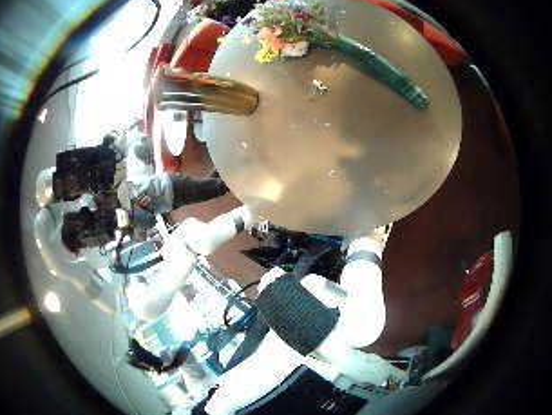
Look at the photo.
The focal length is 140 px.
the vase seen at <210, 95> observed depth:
240 millimetres
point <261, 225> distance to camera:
626 millimetres
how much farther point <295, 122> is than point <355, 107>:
87 millimetres
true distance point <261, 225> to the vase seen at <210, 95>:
527 millimetres
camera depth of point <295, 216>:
422 millimetres
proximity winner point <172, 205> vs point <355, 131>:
point <355, 131>
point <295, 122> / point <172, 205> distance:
833 millimetres
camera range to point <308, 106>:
286 millimetres
